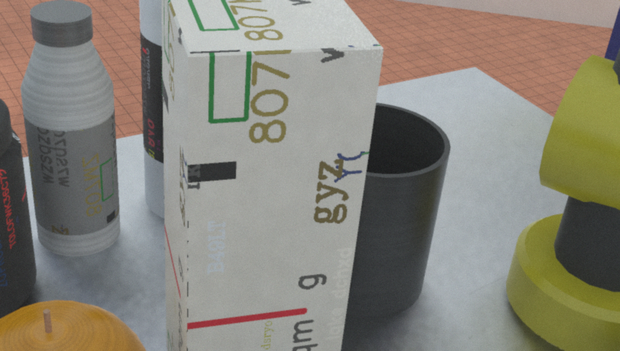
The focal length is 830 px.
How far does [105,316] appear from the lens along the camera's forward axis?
1.113ft

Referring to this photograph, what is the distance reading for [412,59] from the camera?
2.652 m

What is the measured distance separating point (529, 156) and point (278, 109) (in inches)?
14.65

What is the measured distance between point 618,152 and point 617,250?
5.8 centimetres

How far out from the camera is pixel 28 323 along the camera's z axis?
325 millimetres

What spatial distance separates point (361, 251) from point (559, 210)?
193 mm

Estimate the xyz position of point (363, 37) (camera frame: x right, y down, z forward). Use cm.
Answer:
(1.8, -4.7, 28.6)

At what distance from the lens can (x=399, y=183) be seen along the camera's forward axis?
0.402 meters

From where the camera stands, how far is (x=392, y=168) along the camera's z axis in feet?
1.573

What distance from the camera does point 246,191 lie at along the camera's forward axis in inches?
11.75

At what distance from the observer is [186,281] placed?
0.317 m

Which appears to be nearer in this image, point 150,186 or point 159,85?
point 159,85

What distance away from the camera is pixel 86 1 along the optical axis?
111.31 inches

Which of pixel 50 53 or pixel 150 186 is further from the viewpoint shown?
pixel 150 186

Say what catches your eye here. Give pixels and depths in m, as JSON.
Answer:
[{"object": "bottle", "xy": [70, 132], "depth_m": 0.430}]

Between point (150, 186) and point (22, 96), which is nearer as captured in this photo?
point (22, 96)

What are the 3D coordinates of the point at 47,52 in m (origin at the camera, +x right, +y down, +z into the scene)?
(-0.132, -0.062, 0.417)

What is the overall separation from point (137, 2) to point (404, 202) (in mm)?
2603
